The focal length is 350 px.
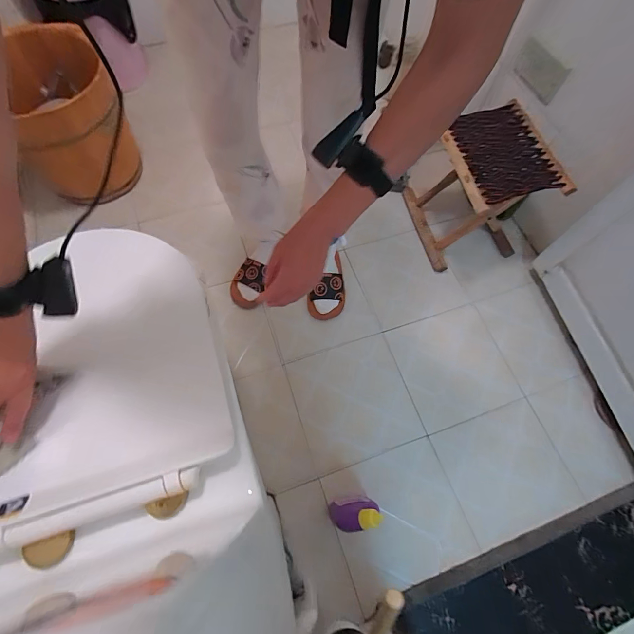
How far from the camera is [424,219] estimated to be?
1077mm

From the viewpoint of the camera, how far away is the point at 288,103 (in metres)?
1.221

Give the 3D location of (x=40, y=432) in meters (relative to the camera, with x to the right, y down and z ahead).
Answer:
(-0.359, 0.149, 0.450)

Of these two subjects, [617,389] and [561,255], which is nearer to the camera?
[617,389]

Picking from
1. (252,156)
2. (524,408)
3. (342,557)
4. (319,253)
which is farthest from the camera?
(524,408)

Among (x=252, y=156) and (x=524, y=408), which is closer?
(x=252, y=156)

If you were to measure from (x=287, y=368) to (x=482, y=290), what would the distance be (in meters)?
0.598

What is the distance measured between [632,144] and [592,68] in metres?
0.207

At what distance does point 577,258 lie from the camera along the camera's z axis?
2.789 ft

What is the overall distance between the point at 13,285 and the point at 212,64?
16.15 inches

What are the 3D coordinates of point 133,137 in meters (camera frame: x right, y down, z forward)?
(-0.591, -0.578, 1.113)

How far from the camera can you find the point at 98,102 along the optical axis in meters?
0.893

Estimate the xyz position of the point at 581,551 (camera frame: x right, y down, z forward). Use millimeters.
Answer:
(569, 505, 745)

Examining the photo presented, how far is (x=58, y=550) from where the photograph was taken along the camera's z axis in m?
0.419

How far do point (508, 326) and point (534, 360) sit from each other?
109 mm

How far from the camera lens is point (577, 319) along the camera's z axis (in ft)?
2.824

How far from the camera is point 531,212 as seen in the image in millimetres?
1050

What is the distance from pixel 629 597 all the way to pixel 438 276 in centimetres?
81.0

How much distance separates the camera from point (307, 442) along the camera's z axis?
878 mm

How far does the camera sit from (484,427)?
86.9 centimetres

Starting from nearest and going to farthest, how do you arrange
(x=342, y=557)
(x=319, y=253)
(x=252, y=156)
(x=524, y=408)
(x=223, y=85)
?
1. (x=319, y=253)
2. (x=223, y=85)
3. (x=252, y=156)
4. (x=342, y=557)
5. (x=524, y=408)

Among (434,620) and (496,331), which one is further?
(496,331)

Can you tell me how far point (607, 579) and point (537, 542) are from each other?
0.144 m
